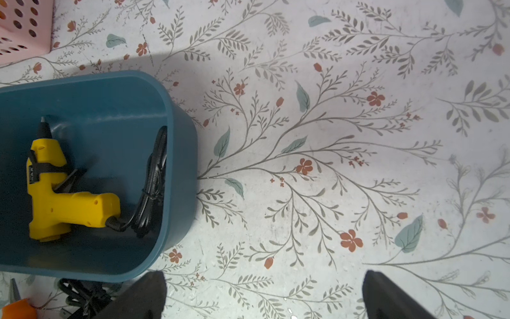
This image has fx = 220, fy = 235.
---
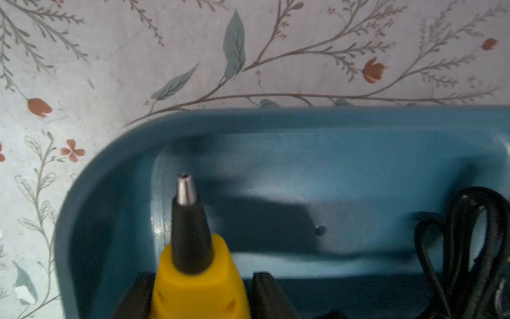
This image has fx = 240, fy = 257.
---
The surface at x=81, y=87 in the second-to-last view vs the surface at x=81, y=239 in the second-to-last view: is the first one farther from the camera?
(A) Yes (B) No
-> B
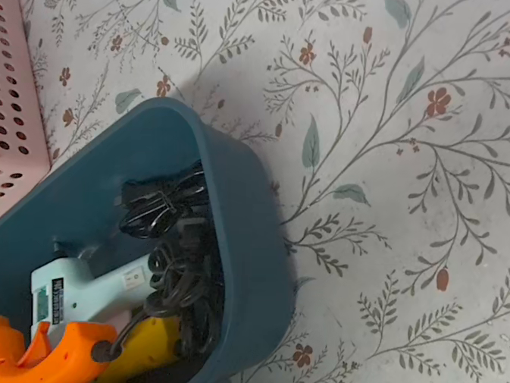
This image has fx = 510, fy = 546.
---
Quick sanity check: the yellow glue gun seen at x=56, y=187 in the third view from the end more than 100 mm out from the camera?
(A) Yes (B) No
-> A
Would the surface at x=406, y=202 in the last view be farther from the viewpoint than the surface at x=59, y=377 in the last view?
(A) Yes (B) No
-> B
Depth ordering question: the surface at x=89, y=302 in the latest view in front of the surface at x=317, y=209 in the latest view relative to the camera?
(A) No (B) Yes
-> A
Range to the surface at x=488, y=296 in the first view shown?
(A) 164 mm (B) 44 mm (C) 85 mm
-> A
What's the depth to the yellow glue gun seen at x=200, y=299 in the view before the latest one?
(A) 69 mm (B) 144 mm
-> A
